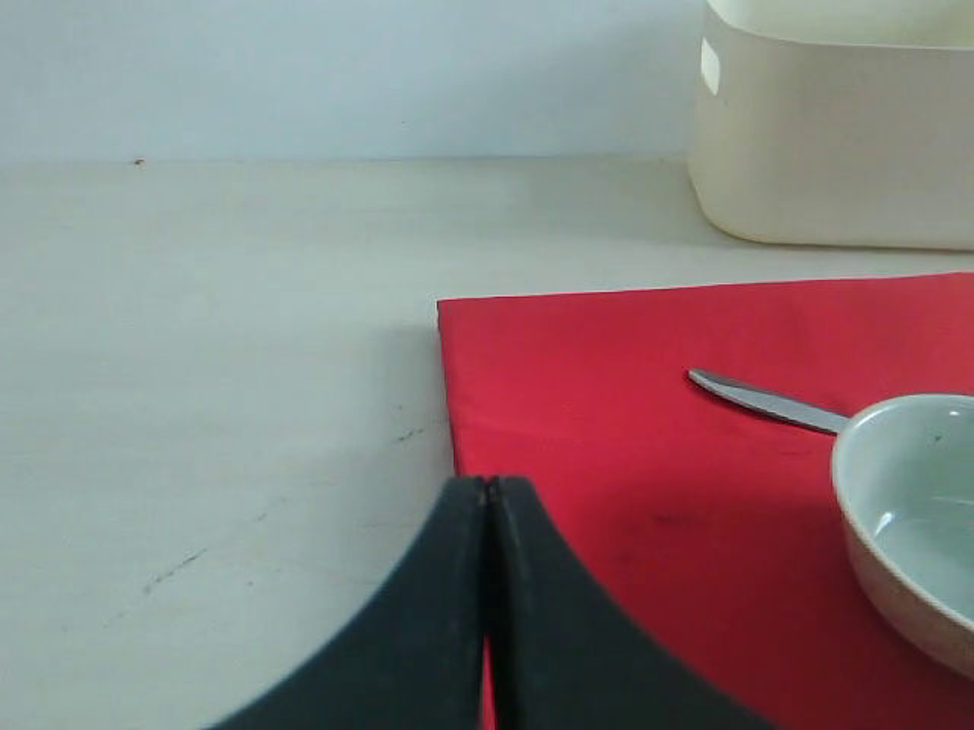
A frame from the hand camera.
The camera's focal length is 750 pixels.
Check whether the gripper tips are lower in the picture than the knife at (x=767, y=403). Yes
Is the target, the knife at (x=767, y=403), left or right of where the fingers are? Right
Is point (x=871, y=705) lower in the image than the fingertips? Yes
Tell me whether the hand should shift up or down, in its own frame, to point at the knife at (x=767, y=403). Down
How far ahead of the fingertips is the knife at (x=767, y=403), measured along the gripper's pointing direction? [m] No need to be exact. About 0.23 m
